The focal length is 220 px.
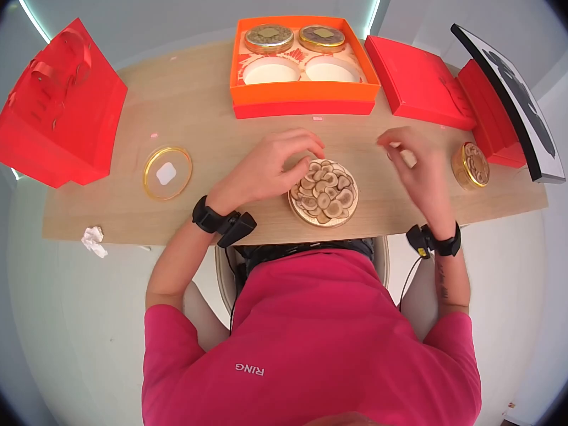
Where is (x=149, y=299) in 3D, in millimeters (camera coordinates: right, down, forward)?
(-236, 156, 310)

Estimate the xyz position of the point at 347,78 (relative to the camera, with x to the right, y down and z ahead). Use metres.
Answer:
(0.141, -0.293, 0.399)

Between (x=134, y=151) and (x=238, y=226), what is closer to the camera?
(x=238, y=226)

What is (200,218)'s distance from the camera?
0.294 meters

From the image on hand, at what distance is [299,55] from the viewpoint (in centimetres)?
39.9

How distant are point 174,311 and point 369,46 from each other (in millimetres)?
793

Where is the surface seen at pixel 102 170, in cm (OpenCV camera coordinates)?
(-42.3, -9.5, 36.9)

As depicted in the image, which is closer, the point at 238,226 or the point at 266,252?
the point at 238,226

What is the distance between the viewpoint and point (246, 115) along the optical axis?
0.403 m

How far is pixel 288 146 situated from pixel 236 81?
234mm

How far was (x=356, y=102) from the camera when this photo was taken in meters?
0.389

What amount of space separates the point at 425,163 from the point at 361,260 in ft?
0.885

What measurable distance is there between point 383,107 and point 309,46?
22.8cm

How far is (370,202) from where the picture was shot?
39.4 centimetres

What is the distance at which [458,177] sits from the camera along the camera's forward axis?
0.399 meters

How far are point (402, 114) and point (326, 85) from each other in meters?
0.192

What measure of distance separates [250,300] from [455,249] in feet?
1.216

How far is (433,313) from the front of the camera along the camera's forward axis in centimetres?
34.1

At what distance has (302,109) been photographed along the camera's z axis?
0.399 metres

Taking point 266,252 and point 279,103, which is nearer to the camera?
point 279,103

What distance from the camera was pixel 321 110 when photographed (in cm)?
40.1
